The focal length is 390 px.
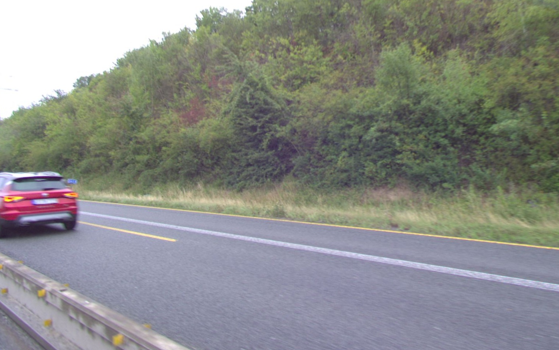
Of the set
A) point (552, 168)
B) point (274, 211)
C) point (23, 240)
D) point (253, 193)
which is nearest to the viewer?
point (23, 240)

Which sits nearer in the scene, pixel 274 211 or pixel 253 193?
pixel 274 211

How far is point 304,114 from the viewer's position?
1792 cm

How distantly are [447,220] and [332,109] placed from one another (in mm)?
6843

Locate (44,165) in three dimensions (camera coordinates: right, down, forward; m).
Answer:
(-22.63, -0.94, 38.59)

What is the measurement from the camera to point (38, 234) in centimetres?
742

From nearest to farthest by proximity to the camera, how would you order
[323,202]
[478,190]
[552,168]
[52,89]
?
[552,168], [478,190], [323,202], [52,89]

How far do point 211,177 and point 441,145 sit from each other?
1182 cm

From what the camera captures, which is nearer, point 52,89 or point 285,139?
point 285,139

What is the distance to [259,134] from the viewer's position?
17303 millimetres

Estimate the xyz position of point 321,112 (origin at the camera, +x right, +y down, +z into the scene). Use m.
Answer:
(1.77, -2.51, 15.74)

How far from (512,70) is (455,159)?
331 centimetres

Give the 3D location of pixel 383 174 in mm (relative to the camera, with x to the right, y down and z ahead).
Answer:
(3651, -22, 13254)

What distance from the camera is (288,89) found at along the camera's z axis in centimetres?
2042

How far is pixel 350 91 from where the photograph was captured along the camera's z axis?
1590 centimetres

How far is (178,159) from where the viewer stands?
2148 centimetres

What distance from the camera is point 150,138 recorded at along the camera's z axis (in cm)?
2516

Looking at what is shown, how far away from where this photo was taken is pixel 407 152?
12.5 metres

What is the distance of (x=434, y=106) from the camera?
11936 mm

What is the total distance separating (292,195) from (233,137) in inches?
164

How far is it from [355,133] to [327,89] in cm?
383

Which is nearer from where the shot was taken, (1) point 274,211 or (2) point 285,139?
(1) point 274,211

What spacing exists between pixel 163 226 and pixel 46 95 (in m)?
59.7
